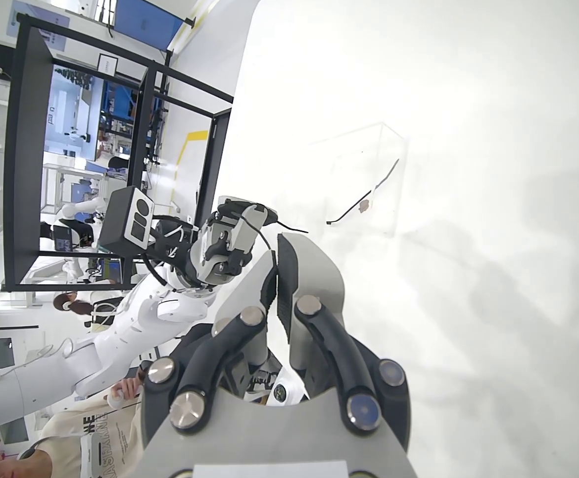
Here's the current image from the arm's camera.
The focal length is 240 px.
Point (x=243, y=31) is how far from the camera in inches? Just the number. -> 79.5
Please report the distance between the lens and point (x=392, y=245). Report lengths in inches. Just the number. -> 8.9
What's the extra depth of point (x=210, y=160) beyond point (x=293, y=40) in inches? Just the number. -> 33.0
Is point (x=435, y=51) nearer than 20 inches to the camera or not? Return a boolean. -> true
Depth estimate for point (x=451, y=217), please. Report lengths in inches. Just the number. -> 7.5
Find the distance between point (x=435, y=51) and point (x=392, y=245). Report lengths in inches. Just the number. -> 7.1
